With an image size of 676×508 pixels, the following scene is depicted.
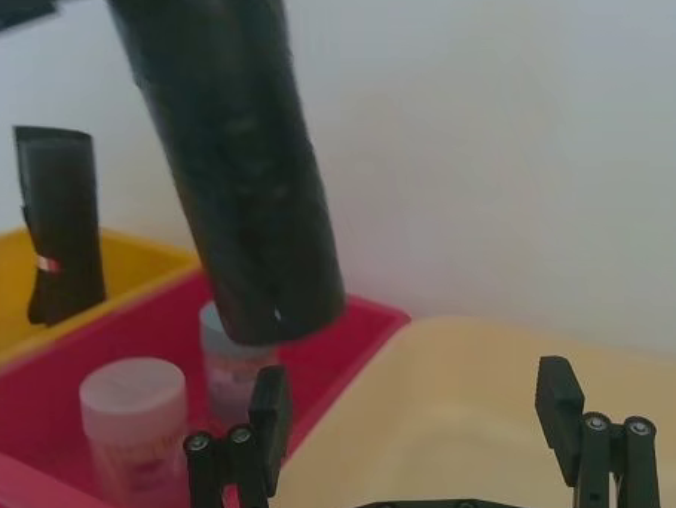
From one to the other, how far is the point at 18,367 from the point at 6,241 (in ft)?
0.686

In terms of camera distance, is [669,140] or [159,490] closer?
[159,490]

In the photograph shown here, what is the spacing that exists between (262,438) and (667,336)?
0.335 m

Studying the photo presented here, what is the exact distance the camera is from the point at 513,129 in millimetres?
383

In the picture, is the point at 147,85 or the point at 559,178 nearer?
the point at 147,85

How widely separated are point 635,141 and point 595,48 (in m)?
0.062

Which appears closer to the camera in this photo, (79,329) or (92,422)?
(92,422)

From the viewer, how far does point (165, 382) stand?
304 mm

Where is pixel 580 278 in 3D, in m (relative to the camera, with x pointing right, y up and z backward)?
(0.170, -0.017, -0.397)

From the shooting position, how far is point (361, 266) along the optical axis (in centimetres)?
48.1

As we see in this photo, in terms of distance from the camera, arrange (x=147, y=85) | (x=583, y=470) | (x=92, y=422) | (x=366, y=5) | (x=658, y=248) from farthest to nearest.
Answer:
(x=366, y=5) > (x=658, y=248) > (x=92, y=422) > (x=147, y=85) > (x=583, y=470)

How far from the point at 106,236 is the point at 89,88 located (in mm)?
138

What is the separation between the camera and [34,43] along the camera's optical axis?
1.824 ft

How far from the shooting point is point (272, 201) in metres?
0.182

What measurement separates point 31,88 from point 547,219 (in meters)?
0.485

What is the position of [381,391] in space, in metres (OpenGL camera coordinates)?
(0.027, -0.085, -0.358)

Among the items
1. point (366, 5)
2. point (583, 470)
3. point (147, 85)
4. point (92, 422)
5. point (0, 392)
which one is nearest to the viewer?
point (583, 470)

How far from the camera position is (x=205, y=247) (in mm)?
194

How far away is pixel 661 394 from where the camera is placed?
0.358m

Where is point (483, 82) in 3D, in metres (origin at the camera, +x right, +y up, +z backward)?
(0.097, 0.114, -0.382)

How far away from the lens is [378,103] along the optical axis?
42.7 centimetres

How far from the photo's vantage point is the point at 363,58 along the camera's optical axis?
0.420m

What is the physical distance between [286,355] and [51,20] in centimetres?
36.4
